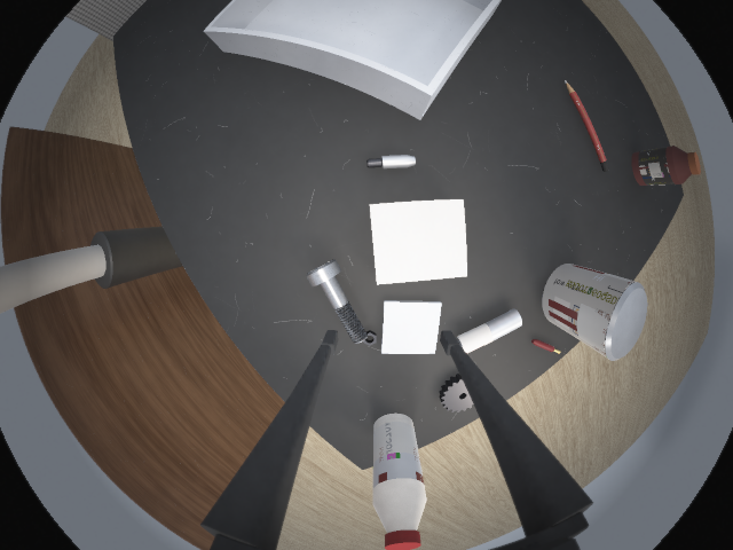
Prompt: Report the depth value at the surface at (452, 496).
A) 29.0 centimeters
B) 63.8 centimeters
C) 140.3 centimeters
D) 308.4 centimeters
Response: C) 140.3 centimeters

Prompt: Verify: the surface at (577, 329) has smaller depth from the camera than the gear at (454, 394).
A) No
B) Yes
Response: B) Yes

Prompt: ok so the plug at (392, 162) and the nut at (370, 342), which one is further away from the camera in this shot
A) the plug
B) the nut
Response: B) the nut

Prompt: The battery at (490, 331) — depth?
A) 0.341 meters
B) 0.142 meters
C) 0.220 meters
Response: C) 0.220 meters

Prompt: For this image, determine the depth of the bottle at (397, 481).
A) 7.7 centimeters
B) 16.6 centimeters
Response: B) 16.6 centimeters

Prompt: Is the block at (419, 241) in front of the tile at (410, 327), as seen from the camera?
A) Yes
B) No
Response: A) Yes

